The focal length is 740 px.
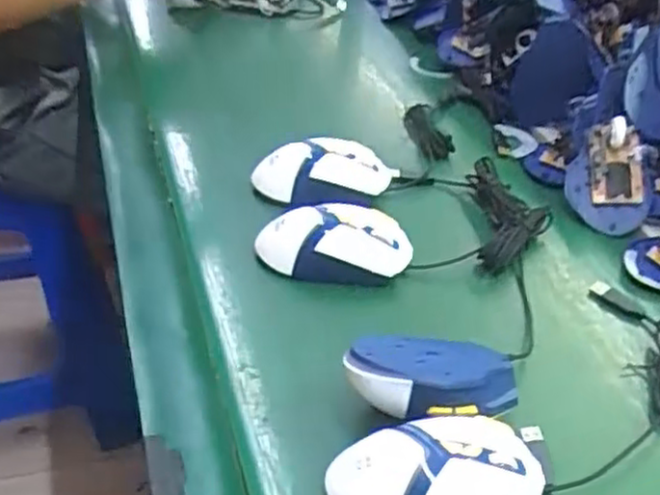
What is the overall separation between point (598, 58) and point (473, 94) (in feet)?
0.52

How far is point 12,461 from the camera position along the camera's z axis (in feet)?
4.51

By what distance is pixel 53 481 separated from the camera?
54.17 inches

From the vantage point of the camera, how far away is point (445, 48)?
3.589 ft

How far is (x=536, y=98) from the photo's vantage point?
101.3 centimetres

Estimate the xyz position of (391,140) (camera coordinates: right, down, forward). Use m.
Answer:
(0.072, -0.121, 0.888)

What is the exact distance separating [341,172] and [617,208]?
27.2 centimetres

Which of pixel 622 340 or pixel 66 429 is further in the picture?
pixel 66 429

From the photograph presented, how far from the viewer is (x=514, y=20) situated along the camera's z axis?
1.02 meters

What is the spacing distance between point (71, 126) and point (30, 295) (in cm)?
70.8

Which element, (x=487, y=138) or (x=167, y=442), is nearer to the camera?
(x=167, y=442)

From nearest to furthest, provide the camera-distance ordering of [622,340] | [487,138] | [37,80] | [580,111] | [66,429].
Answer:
1. [622,340]
2. [580,111]
3. [487,138]
4. [37,80]
5. [66,429]

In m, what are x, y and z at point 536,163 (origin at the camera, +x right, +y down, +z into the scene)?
(0.224, -0.089, 0.822)

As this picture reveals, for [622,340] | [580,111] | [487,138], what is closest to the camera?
[622,340]

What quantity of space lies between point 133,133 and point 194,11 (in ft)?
1.72

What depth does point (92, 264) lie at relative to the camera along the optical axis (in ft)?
5.15

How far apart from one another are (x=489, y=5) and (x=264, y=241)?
0.64 m

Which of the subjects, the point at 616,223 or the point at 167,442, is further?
the point at 616,223

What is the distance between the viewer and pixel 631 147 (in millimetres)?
761

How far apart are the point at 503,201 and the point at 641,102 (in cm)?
20.8

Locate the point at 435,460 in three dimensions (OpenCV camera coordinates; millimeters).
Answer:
(59, 120, 404)

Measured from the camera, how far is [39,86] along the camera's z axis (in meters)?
1.08

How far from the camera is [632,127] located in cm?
76.7
